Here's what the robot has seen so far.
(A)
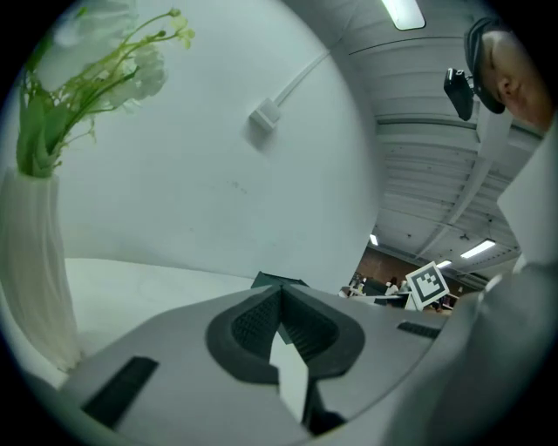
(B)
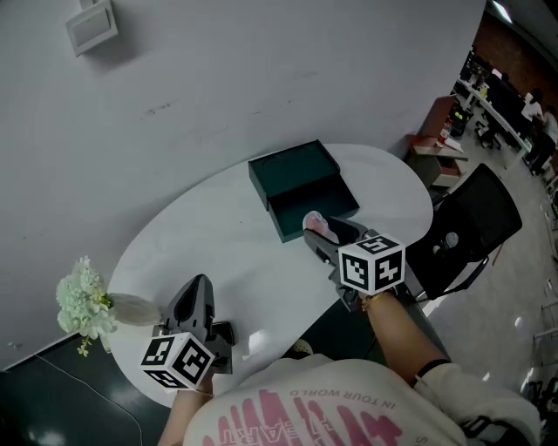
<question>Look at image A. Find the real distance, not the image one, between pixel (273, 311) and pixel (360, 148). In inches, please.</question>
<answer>Approx. 49.2 inches</answer>
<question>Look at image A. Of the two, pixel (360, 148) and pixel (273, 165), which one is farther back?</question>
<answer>Pixel (360, 148)</answer>
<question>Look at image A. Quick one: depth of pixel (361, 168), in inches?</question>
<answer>Approx. 38.5 inches</answer>
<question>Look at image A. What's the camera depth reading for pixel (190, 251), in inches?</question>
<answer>Approx. 14.6 inches</answer>
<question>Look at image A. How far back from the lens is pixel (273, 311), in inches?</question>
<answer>Approx. 3.6 inches</answer>
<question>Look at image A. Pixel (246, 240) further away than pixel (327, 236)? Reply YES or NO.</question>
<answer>NO</answer>
